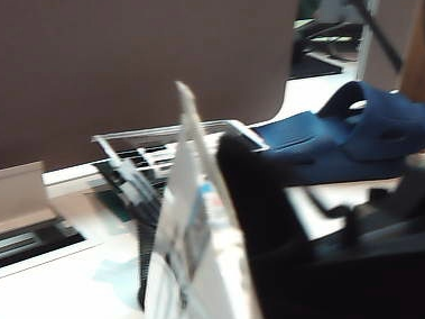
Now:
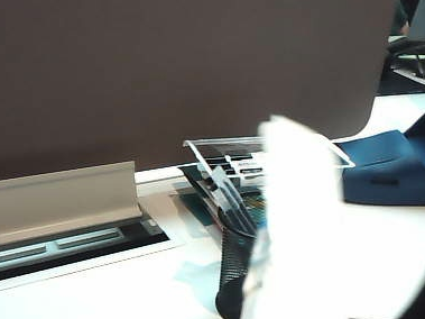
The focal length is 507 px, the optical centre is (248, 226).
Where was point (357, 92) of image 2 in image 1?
[268, 76]
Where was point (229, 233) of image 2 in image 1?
[143, 226]
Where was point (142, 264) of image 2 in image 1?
[60, 267]
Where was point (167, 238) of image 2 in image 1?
[83, 238]
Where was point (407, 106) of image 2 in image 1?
[319, 87]
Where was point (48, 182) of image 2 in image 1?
out of view
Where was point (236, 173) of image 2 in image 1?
[149, 165]
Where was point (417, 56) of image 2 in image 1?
[328, 38]
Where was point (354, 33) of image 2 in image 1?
[260, 17]
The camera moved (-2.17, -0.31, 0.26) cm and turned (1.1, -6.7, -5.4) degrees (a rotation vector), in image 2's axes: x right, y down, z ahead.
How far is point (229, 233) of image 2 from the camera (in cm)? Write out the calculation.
Match in image 1: (143, 226)
Lens distortion: small
With the camera's turn undone = (143, 226) rotated by (-1.1, 6.7, 5.4) degrees = (204, 229)
Shift in x = 204 - 229 = -25 px
Pixels from centre = 204 - 248 = -44 px
Depth = (focal length * move right - pixels from centre * move ahead) / shift = (507 * (-2.17) - (-44) * 0.26) / (-25) = (-1100.19 - (-11.44)) / (-25) = -1088.75 / (-25) = 43.5 cm
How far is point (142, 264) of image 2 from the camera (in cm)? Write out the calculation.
Match in image 1: (60, 267)
Lens distortion: small
With the camera's turn undone = (60, 267) rotated by (-1.1, 6.7, 5.4) degrees = (121, 261)
Shift in x = 121 - 142 = -21 px
Pixels from centre = 121 - 248 = -127 px
Depth = (focal length * move right - pixels from centre * move ahead) / shift = (507 * (-2.17) - (-127) * 0.26) / (-21) = (-1100.19 - (-33.02)) / (-21) = -1067.17 / (-21) = 50.8 cm
